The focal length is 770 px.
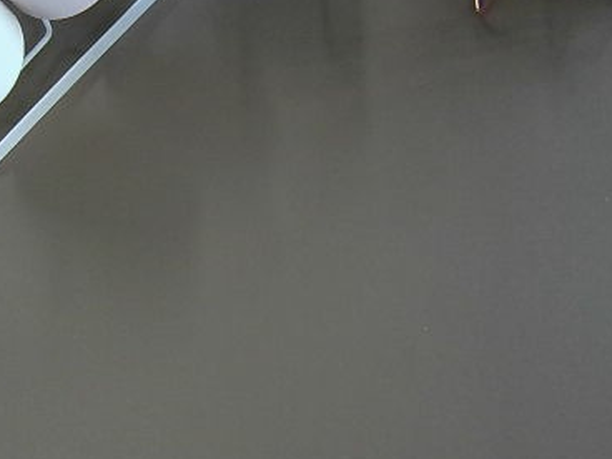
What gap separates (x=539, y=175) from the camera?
0.451 m

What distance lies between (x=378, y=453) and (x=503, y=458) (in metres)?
0.065

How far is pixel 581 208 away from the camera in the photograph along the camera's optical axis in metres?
0.448

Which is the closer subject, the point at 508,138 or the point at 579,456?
the point at 579,456

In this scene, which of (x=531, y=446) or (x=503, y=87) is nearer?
(x=531, y=446)

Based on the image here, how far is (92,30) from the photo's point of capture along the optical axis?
46.3cm

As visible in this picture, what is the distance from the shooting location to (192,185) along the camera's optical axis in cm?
44.6

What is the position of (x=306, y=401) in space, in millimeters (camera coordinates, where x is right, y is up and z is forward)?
(0, -94, 423)

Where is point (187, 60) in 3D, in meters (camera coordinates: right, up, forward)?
(-0.071, 0.101, 0.462)

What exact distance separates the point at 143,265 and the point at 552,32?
0.889ft

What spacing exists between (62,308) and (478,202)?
243 millimetres

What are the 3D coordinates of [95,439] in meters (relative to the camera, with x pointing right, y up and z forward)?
(-0.116, -0.117, 0.415)

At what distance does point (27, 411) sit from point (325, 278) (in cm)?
18.3

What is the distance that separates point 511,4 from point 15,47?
283mm

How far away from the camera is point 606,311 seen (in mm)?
436

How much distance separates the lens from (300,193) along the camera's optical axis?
0.446 m

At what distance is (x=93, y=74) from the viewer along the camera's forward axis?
1.506 ft

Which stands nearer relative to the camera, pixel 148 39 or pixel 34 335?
pixel 34 335

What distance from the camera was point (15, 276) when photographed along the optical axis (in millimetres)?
433

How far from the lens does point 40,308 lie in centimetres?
42.9

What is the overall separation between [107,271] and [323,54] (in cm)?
18.0
